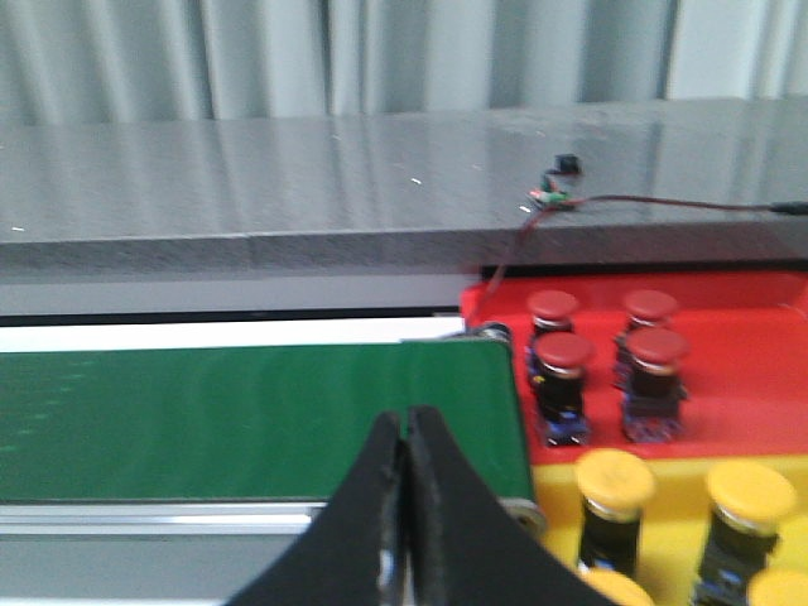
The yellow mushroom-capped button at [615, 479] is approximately 3.5cm in width.
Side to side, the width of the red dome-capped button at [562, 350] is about 3.6cm.
